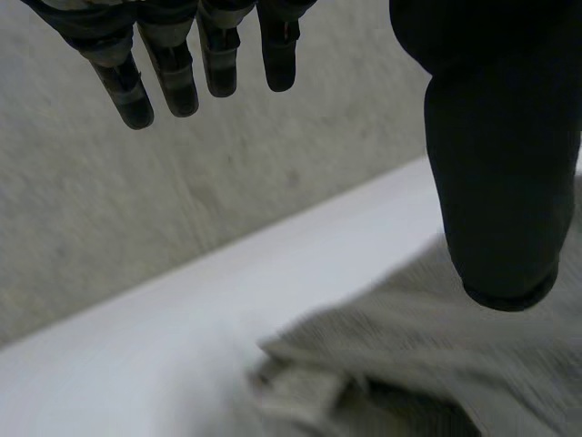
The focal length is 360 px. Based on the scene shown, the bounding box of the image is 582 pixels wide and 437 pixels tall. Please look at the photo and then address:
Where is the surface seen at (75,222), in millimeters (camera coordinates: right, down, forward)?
(-336, 2, 551)

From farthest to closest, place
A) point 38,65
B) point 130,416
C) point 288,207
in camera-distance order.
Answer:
point 288,207, point 38,65, point 130,416

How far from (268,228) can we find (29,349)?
0.414 meters

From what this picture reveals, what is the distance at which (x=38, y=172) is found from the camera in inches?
20.63

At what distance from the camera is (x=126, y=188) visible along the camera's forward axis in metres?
0.581

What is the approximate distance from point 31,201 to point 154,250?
0.190 m

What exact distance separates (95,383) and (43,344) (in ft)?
0.561

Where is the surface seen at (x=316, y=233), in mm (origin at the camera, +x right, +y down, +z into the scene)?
(42, 20, 606)

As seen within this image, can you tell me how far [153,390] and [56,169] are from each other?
1.222 feet

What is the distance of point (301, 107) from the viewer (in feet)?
2.350

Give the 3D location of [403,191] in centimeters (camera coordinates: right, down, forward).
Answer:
(21.3, -5.7, 68.2)

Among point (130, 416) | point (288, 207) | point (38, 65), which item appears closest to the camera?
point (130, 416)

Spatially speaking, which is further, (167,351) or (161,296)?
(161,296)

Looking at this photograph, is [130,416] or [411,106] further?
[411,106]

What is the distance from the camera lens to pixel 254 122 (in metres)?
0.673

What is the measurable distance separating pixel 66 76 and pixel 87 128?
8.0 centimetres

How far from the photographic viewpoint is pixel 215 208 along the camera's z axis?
65.2 centimetres

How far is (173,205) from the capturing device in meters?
0.617

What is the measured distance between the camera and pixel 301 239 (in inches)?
23.53

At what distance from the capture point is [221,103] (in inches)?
25.21

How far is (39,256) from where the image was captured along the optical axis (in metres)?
0.533

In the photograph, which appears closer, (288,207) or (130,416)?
(130,416)

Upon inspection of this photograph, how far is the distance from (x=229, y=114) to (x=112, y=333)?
408 millimetres
